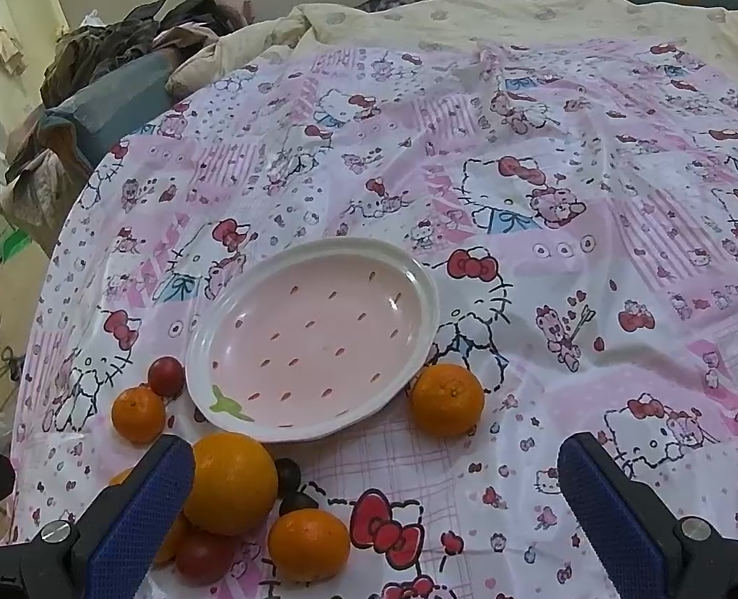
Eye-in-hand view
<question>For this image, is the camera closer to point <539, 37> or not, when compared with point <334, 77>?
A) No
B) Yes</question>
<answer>A</answer>
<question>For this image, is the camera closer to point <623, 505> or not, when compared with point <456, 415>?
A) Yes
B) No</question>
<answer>A</answer>
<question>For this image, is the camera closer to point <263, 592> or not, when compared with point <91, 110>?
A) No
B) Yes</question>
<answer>B</answer>
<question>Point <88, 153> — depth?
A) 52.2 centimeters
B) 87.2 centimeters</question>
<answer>A</answer>
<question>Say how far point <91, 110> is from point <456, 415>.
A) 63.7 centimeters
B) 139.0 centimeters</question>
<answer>A</answer>
